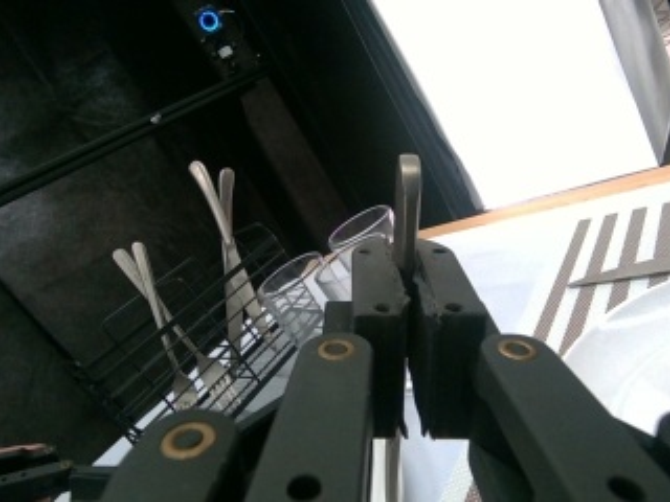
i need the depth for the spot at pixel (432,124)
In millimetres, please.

1981

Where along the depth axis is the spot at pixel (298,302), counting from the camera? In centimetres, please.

35.4

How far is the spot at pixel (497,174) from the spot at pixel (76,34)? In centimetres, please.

159.5

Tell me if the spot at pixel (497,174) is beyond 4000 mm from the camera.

No

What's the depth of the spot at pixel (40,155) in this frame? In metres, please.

1.170

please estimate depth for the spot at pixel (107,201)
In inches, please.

48.9

